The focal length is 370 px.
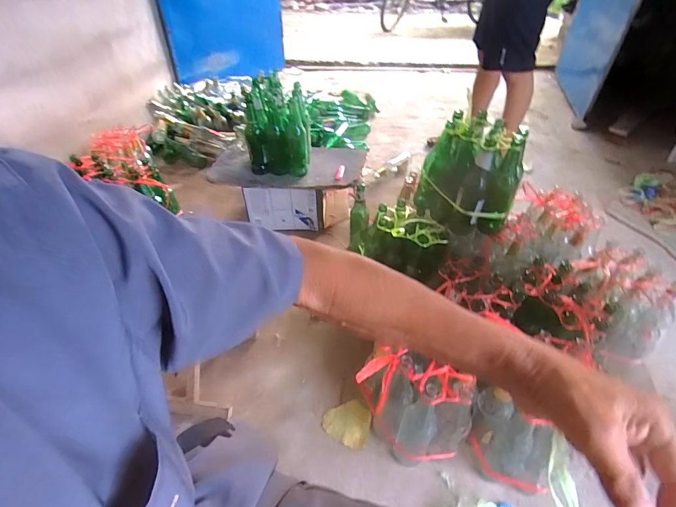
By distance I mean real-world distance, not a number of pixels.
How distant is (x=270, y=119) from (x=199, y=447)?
0.99m

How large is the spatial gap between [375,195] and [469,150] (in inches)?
26.72

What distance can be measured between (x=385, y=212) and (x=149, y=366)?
860mm

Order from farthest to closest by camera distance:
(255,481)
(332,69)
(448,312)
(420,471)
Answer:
(332,69) → (420,471) → (255,481) → (448,312)

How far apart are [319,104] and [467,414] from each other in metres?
1.69

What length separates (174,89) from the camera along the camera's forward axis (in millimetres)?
1798

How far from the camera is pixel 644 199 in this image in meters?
1.50

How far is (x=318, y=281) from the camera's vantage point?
1.125 feet

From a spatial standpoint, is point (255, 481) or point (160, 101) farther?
point (160, 101)

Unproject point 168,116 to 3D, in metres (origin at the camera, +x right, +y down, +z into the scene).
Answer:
(-0.758, -0.611, 1.632)

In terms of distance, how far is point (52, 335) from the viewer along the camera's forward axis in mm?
208

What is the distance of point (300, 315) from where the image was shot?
1066mm

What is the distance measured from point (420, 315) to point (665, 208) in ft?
5.43

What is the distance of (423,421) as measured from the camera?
685mm

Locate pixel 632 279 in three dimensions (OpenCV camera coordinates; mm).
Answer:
(729, 64, 904)

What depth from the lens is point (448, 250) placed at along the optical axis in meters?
1.18

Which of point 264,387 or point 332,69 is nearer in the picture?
point 264,387

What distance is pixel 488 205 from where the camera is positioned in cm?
90.2

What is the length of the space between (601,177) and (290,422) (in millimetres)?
1743

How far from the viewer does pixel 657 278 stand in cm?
87.9

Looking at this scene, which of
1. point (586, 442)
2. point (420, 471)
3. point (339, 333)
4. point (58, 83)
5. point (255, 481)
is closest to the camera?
point (586, 442)

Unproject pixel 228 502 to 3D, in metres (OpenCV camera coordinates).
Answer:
(-0.113, 0.256, 0.376)

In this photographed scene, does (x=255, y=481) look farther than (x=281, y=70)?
No
